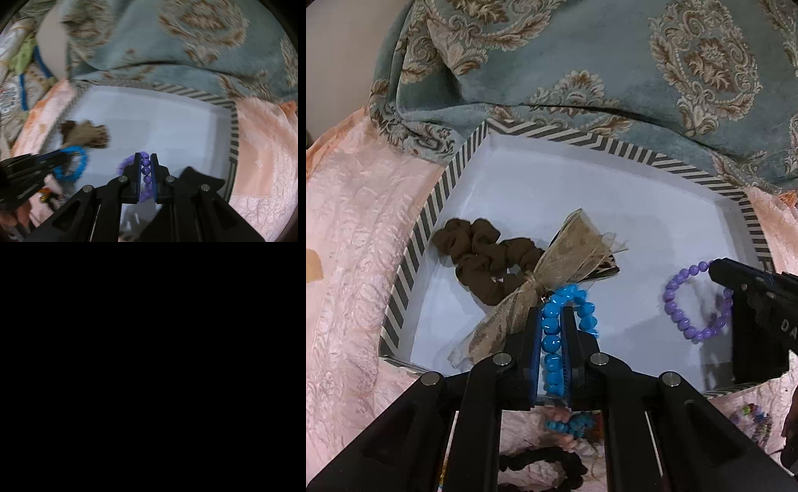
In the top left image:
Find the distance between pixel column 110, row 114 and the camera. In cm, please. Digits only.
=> 21.8
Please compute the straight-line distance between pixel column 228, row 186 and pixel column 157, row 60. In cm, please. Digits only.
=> 26.3
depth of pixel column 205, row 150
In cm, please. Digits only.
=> 14.3
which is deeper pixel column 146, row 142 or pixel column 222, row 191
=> pixel column 146, row 142
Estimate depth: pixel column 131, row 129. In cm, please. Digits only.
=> 18.9
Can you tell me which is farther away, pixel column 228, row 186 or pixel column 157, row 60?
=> pixel column 157, row 60
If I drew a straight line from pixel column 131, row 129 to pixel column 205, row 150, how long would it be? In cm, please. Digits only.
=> 12.1
